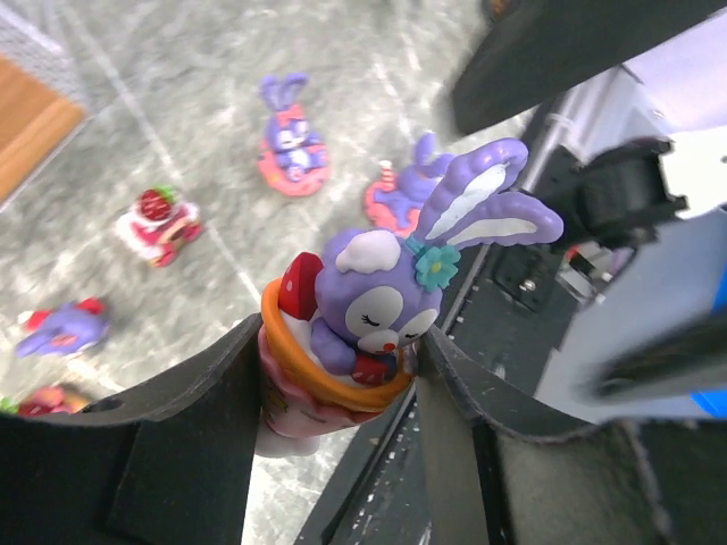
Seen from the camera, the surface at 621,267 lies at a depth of 539 millimetres.
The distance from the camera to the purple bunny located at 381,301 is 109 millimetres.
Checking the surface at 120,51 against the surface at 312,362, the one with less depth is the surface at 312,362.
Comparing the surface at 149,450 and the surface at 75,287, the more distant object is the surface at 75,287.
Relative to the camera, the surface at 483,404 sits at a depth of 78 millimetres.
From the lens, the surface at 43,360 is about 303 millimetres away.
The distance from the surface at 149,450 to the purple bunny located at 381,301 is 60 millimetres.
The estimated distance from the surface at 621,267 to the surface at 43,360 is 590 millimetres.
